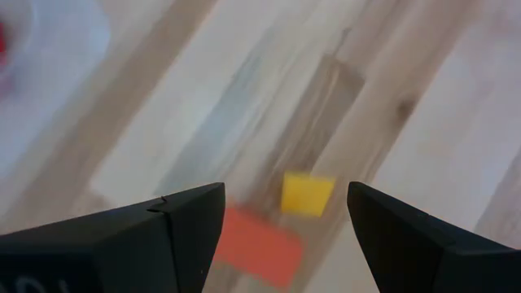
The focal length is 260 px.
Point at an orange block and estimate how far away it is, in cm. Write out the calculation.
Location: (257, 247)
Edge pixels: (246, 271), (268, 223)
Span in the image = √((268 - 246)² + (271 - 223)²) = 53 px
Actual span ≈ 3.7 cm
Distance = focal length · actual span / span in the image = 260 · 3.7 / 53 = 18.2 cm
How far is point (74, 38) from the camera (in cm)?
20.9
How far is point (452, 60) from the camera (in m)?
0.227
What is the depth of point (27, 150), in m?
0.200
